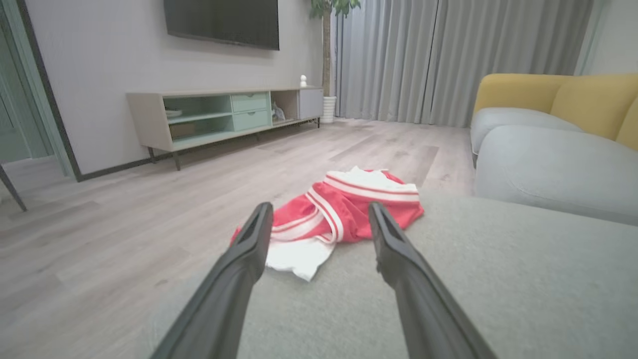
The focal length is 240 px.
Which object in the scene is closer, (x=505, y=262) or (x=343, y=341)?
(x=343, y=341)

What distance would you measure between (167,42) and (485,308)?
2.288m

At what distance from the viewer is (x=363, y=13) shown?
335.0 centimetres

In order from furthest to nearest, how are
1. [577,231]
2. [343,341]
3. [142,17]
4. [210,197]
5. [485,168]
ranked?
1. [142,17]
2. [210,197]
3. [485,168]
4. [577,231]
5. [343,341]

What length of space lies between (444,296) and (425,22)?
3.935 m

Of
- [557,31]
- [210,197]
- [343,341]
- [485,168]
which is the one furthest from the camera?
[557,31]

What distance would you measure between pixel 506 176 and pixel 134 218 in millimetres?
1461

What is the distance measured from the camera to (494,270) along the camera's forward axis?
0.265 meters

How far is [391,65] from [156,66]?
2916 mm

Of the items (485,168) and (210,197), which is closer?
(485,168)

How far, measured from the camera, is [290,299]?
249mm

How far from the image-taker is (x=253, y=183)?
4.870 ft

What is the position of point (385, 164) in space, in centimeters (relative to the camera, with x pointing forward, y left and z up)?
(177.5, -48.2, 18.9)

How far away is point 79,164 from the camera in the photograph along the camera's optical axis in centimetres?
144.5

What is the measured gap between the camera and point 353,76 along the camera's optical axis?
3.707 meters

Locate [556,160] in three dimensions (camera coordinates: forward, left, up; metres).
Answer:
(0.698, -0.704, 0.089)

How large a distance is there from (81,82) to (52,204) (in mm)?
729

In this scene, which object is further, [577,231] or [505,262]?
[577,231]

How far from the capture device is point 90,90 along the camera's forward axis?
1409 mm

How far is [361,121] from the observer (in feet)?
11.722

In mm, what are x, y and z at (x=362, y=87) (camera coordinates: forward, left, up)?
(3703, -652, 1583)

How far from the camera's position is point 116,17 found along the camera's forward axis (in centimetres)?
142.7

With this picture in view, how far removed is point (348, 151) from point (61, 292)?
1872 millimetres
